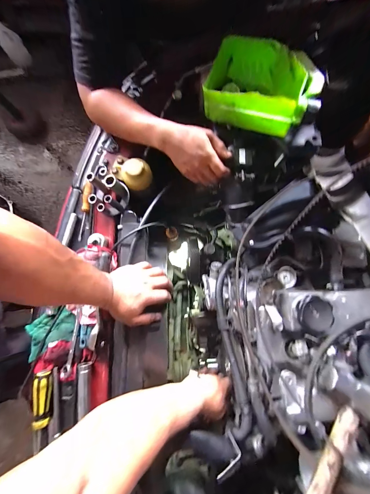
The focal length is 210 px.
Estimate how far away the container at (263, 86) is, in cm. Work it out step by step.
Endpoints: (206, 77), (321, 105)
Real size ~ 24.2 cm
Apparent size = sqrt((321 - 206)**2 + (105 - 77)**2) = 118 px
Depth = focal length * real size / apparent size = 210 * 24.2 / 118 = 43.1 cm
